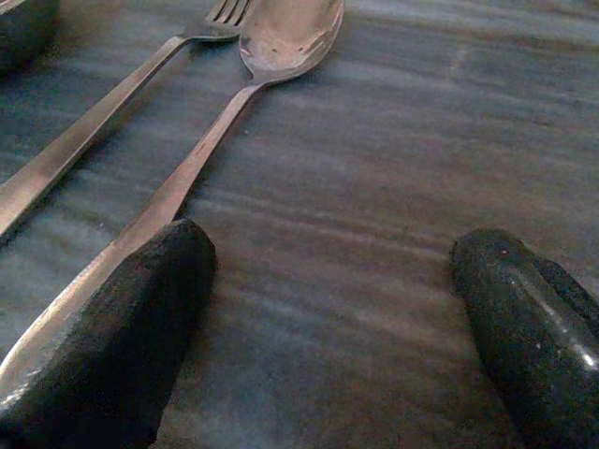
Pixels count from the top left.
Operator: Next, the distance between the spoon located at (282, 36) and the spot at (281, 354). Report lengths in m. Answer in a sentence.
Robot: Taking depth into account, the spoon located at (282, 36) and the spot at (281, 354) are 0.127 metres apart.
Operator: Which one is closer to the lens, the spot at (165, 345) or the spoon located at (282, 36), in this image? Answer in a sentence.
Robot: Looking at the spot at (165, 345) and the spoon located at (282, 36), what sits nearer the lens is the spot at (165, 345).
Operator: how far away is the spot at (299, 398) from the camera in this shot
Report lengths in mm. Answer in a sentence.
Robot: The spot at (299, 398) has a depth from the camera of 80 millimetres.
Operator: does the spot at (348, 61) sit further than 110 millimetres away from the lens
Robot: yes
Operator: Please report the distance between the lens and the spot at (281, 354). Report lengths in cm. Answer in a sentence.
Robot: In this image, the depth of the spot at (281, 354) is roughly 8.6 centimetres.
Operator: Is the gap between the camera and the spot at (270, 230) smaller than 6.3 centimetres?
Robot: no
